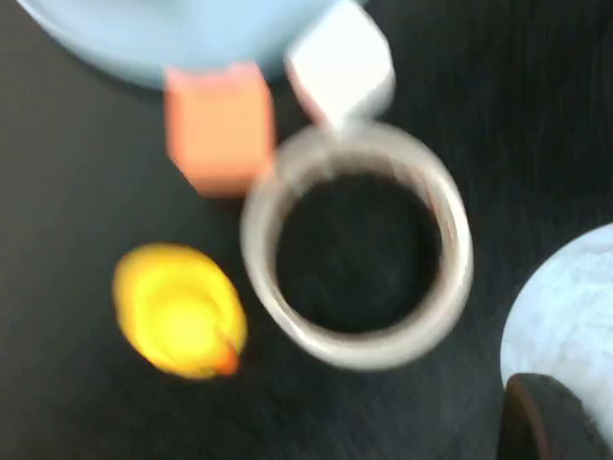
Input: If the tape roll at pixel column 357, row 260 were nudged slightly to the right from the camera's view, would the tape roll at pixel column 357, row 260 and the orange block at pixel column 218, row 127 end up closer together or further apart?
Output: Further apart
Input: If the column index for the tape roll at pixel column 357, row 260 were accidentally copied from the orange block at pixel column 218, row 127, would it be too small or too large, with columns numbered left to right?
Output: Too small
